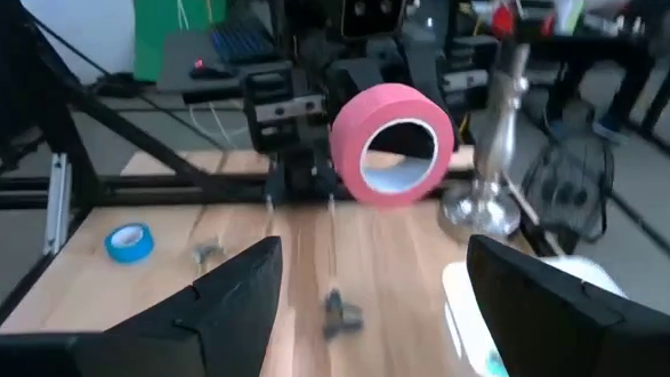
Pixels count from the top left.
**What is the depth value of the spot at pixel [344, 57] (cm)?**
25.6 centimeters.

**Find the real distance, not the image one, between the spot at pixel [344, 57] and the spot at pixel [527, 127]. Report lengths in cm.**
301.4 centimeters.

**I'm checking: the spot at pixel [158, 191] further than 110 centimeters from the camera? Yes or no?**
No.

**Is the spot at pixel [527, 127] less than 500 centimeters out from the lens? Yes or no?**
Yes.

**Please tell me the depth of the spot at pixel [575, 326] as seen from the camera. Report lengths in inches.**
2.5 inches.

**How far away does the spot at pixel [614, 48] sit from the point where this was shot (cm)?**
254.8 centimeters.

